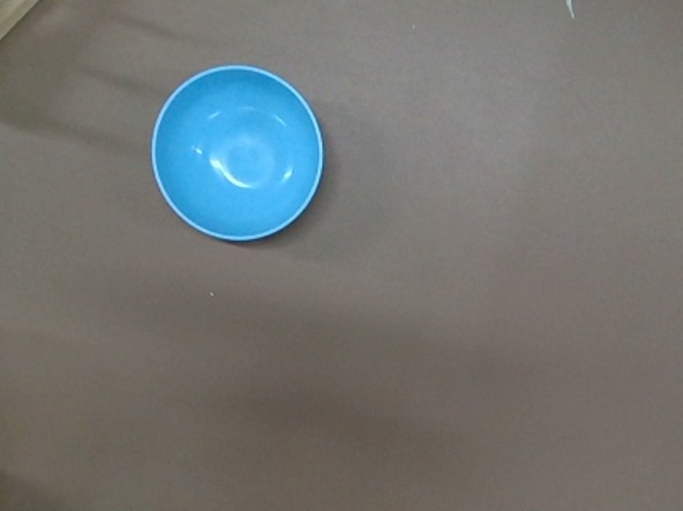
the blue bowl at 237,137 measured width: 13.2 centimeters
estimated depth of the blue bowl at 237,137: 53.6 centimeters
